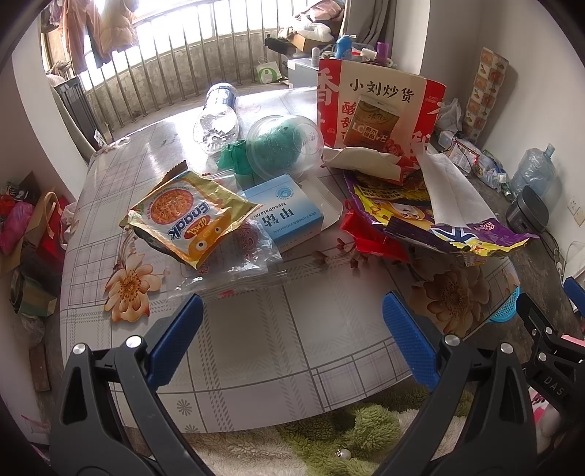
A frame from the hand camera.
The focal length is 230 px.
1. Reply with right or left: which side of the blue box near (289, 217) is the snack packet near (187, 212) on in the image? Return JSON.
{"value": "left"}
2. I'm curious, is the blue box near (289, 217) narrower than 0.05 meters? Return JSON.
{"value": false}
